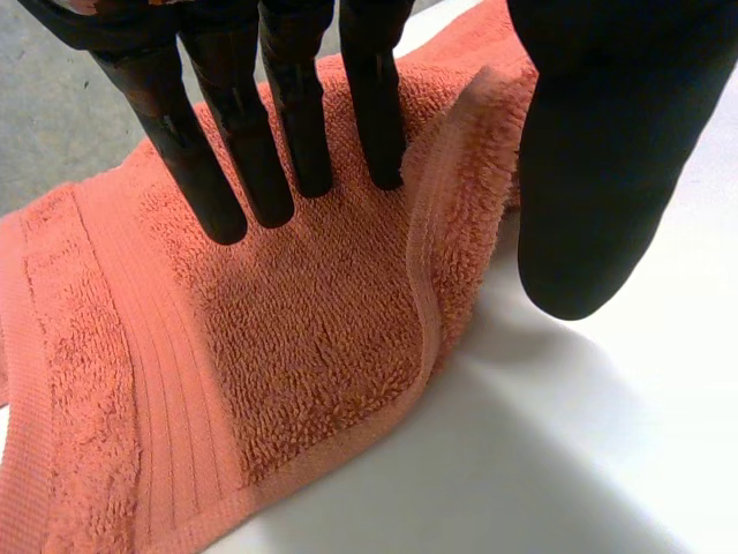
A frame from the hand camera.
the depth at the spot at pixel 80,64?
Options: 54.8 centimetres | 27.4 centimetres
54.8 centimetres
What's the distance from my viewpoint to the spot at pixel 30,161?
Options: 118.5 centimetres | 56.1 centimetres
56.1 centimetres
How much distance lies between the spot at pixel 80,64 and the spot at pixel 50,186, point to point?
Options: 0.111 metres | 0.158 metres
0.158 metres
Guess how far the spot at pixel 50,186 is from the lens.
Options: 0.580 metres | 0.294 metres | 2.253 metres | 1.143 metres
0.580 metres
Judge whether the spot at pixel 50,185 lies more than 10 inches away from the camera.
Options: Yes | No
Yes
